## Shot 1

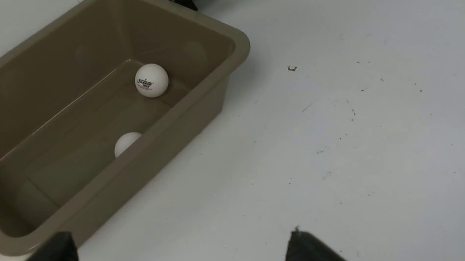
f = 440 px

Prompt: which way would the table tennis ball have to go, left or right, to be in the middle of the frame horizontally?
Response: Right

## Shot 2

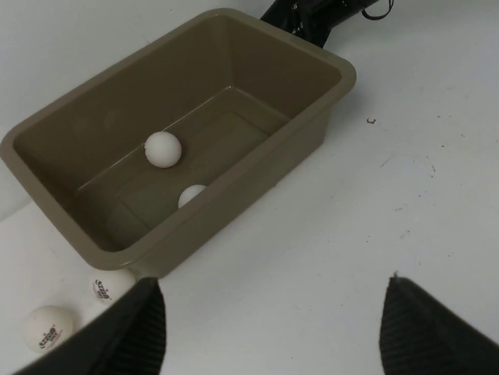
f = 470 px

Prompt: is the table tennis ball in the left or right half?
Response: Left

